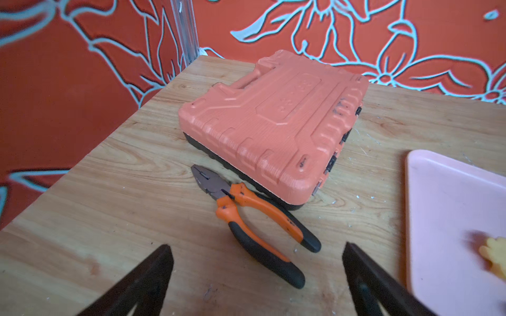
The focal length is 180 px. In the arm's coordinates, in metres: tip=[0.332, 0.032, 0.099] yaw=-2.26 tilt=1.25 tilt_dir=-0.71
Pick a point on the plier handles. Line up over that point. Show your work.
Plier handles: at (257, 246)
Going straight down, the gripper lands at: (251, 286)
Gap right in the picture ≈ 0.005 m
Gap up in the picture ≈ 0.026 m
Picture right, in the arm's axes = (cos(yaw), sin(yaw)) = (cos(-2.26), sin(-2.26)) = (-0.636, -0.772)
Picture up, in the arm's axes = (-sin(yaw), cos(yaw)) = (0.772, -0.636)
Move = gap right × picture right + gap up × picture up = 0.005 × (-0.636, -0.772) + 0.026 × (0.772, -0.636) = (0.017, -0.020) m
Goal = tip + move = (0.332, 0.032) + (0.017, -0.020) = (0.349, 0.012) m
Length of the move = √(0.017² + (-0.020)²) = 0.026 m
Lined up before moving (within 0.02 m)? 0.026 ≥ 0.02, so no
